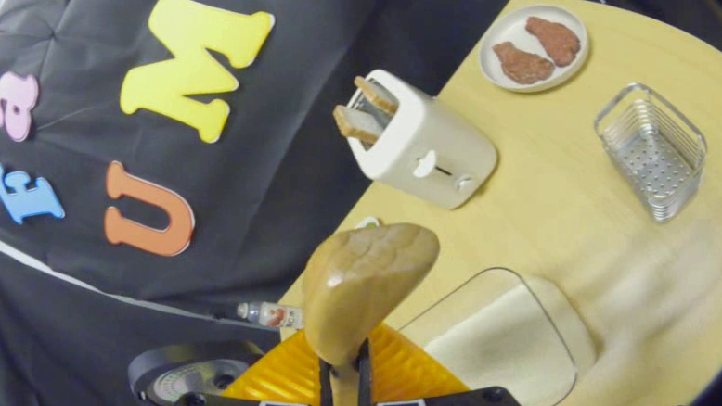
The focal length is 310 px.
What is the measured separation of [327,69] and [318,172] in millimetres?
287

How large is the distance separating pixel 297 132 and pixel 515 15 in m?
0.549

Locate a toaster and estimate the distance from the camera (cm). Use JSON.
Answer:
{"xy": [418, 142], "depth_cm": 33.5}

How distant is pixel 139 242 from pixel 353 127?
74.1 cm

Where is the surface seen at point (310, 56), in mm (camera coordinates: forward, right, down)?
(565, -103, -359)

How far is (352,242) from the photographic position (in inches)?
3.36

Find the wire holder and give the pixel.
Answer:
[651,149]

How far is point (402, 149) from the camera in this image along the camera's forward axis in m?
0.339

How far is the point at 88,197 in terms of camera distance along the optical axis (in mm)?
573

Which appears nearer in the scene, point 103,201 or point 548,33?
point 548,33

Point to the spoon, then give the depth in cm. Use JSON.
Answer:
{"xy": [365, 284], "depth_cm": 7.9}

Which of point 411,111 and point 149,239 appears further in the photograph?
point 149,239

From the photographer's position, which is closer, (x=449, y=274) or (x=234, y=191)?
(x=449, y=274)

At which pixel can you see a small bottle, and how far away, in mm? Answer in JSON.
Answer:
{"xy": [270, 314], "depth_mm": 587}

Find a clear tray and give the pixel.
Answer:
(503, 336)

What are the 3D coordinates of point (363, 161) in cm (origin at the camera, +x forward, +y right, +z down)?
(39.1, 0.3, -6.2)

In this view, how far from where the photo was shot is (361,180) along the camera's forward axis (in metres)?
0.766

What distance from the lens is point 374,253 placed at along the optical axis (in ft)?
0.267

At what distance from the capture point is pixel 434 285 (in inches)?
16.86

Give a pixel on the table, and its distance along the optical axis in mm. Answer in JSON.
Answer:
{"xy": [576, 225], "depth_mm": 271}

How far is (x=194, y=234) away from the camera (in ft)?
2.405

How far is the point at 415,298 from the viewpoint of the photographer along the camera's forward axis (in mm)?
452

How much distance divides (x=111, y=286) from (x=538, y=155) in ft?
3.707
